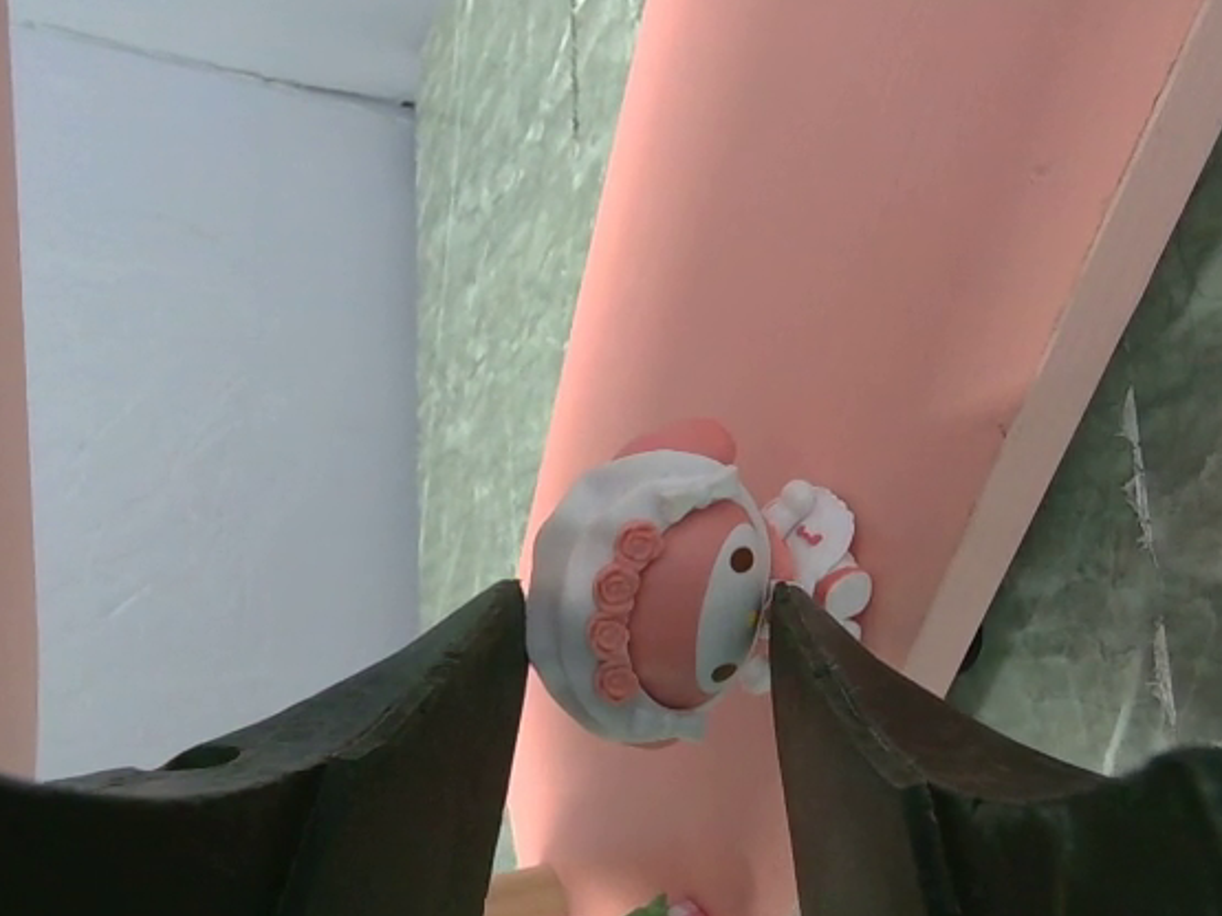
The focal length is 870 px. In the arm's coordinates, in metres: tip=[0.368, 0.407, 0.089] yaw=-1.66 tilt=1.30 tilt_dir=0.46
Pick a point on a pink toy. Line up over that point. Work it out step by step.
Pink toy: pixel (657, 558)
Where the gripper would land: (646, 606)
Offset right in the image ~ 0.012 m
Offset up in the image ~ 0.007 m
Image right, in the arm's axes = (cos(yaw), sin(yaw)) = (cos(-1.66), sin(-1.66)) = (-0.089, -0.996)
Image up, in the arm's axes = (-sin(yaw), cos(yaw)) = (0.996, -0.089)
Move = offset right * image right + offset up * image up = 0.012 * (-0.089, -0.996) + 0.007 * (0.996, -0.089) = (0.006, -0.013) m
Target = tip + move = (0.368, 0.407) + (0.006, -0.013) = (0.374, 0.394) m
Length of the move = sqrt(0.006**2 + (-0.013)**2) = 0.014 m
Lined up before moving (within 0.02 m)? 0.014 < 0.02, so yes
